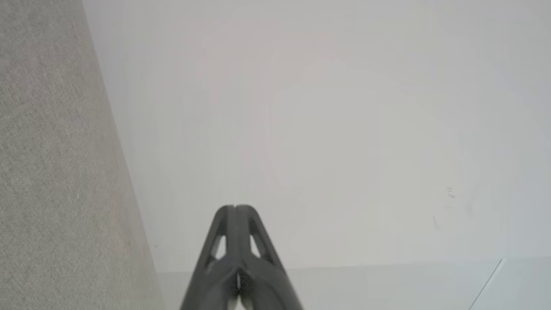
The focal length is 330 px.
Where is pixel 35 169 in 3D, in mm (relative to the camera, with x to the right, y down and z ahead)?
(-172, 10, 216)

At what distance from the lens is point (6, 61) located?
0.197 meters

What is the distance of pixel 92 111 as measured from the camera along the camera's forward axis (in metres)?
0.312

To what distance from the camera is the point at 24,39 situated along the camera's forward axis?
0.218 m

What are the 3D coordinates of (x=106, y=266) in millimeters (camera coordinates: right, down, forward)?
(-167, 111, 305)

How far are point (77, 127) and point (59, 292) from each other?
0.141m

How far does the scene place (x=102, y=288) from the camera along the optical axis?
29.3cm

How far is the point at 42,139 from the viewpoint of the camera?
0.227 metres

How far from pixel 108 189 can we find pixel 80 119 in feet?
0.267

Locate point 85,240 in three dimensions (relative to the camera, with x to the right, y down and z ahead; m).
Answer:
(-0.168, 0.076, 0.271)

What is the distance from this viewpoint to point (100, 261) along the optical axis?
11.58 inches

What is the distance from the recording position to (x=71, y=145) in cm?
26.5

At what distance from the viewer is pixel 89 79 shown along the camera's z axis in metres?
0.312

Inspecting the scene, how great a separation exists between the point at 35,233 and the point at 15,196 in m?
0.032

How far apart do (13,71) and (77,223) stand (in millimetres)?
131

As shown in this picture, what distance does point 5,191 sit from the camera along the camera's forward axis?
0.186 meters
